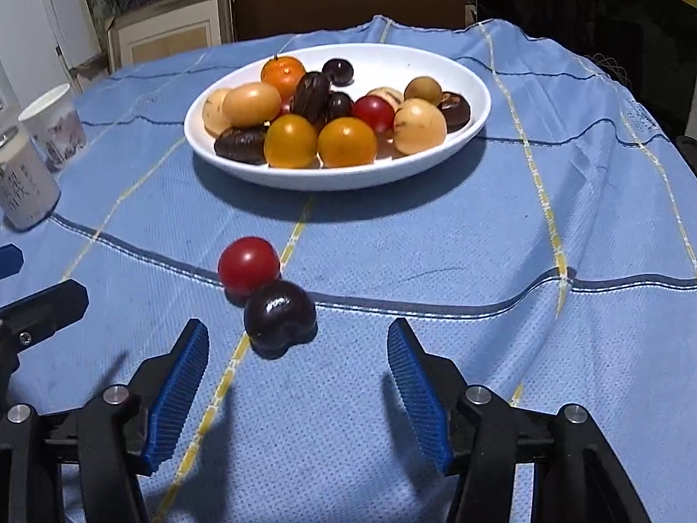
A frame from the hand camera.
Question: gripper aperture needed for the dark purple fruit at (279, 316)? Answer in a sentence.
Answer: The dark purple fruit at (279, 316) is approximately 3.3 cm in width.

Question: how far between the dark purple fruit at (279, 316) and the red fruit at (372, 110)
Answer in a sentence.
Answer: The actual distance between the dark purple fruit at (279, 316) and the red fruit at (372, 110) is close to 14.7 cm.

